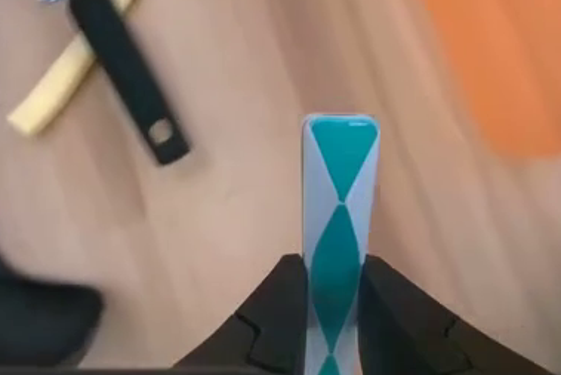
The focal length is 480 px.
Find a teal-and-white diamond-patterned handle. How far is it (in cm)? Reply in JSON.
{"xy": [342, 137], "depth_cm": 9.0}
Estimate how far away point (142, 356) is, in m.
0.29
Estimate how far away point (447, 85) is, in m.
0.30
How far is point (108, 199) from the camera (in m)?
0.30
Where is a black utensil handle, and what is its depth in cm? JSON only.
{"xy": [95, 14], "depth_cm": 27.8}
